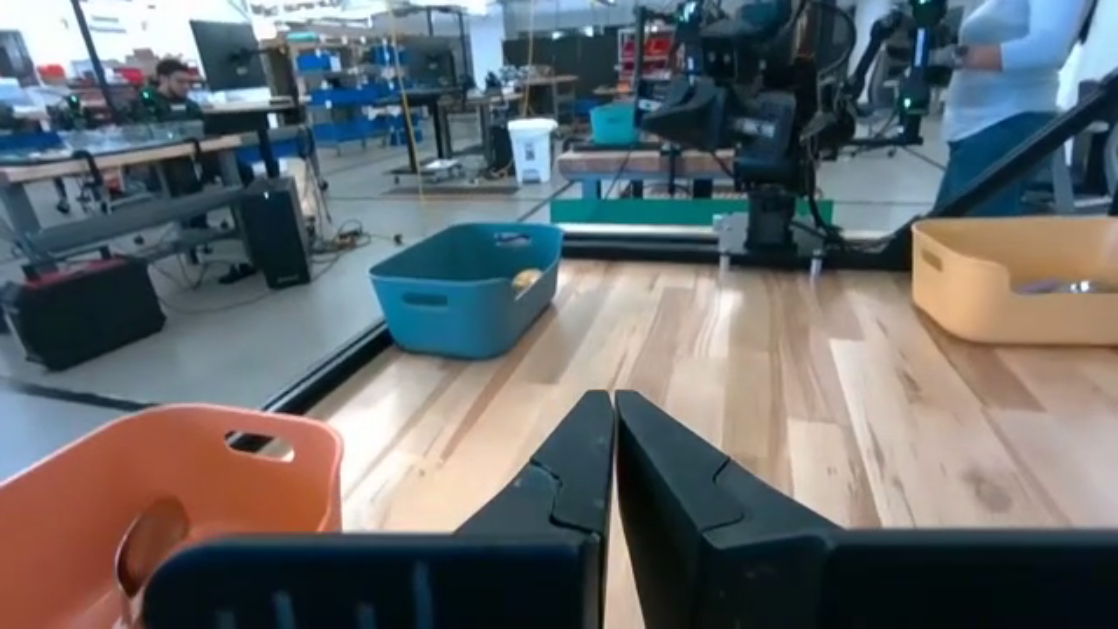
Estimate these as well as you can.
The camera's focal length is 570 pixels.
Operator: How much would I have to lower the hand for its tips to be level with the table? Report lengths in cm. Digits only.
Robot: 18.6
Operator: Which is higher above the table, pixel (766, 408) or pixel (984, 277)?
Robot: pixel (984, 277)
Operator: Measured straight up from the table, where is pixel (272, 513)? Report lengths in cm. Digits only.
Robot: 3.2
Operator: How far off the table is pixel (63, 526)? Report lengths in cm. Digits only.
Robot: 5.7
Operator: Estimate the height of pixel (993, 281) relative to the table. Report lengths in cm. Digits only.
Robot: 6.1
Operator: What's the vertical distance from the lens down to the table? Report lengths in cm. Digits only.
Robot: 25.0
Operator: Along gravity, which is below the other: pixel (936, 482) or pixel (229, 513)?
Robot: pixel (936, 482)
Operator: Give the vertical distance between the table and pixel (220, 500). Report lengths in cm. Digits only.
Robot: 3.4
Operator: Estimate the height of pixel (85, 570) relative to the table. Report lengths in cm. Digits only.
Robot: 3.1
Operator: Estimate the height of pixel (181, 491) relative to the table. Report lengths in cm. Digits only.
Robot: 4.3
